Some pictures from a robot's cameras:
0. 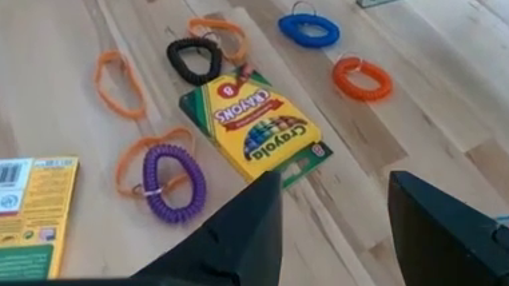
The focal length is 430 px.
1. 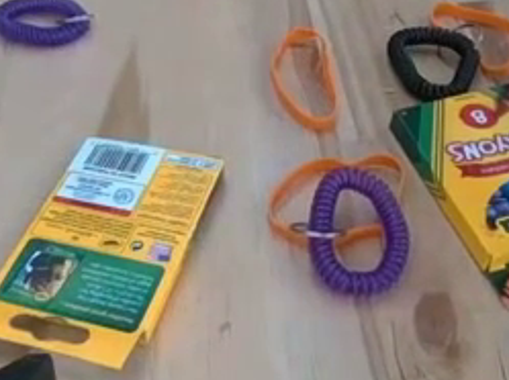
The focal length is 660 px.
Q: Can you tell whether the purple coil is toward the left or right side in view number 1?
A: right
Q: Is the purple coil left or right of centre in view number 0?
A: left
